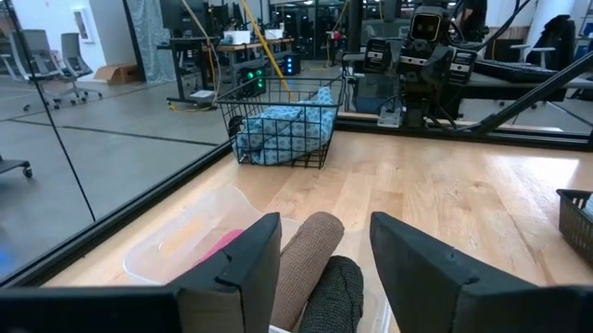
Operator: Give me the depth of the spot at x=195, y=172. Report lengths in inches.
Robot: 21 inches
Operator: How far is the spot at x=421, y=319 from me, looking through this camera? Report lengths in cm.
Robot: 7 centimeters
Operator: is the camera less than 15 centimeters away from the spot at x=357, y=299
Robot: nope
